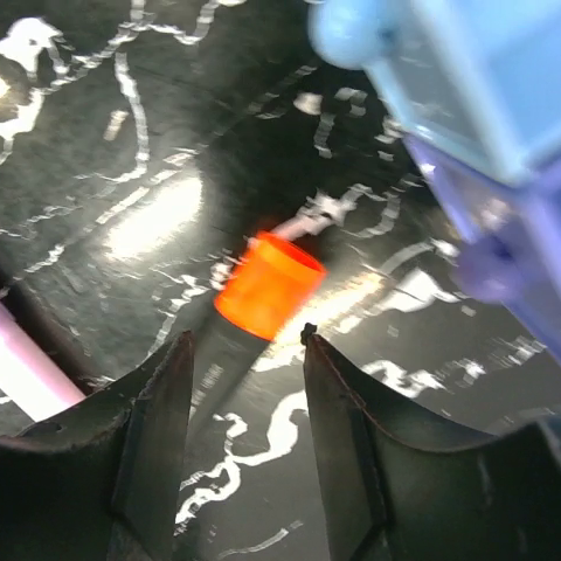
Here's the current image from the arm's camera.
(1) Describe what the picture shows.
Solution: A gripper's two dark fingers reach toward a small orange cylindrical object on a black, white-veined marble-look surface, with a pink object at the left and blue and purple plastic items at the upper right.
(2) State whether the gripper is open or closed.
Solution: The gripper is open, with a gap between its two fingers.
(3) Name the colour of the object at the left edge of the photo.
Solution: The object at the left edge is pink.
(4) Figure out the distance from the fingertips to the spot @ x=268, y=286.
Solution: 2.2 centimeters
